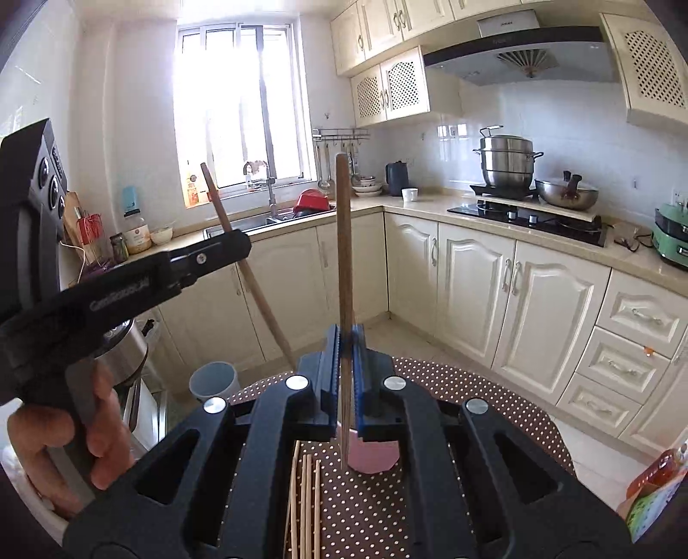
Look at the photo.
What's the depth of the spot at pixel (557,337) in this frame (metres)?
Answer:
0.759 metres
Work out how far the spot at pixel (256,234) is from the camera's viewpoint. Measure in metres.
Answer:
1.161 metres
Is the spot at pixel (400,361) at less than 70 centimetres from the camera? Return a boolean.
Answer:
true
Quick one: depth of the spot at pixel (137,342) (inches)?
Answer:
22.7 inches
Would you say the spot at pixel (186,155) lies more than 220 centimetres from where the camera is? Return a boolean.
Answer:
false
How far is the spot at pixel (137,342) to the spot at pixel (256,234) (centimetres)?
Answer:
71.8 centimetres
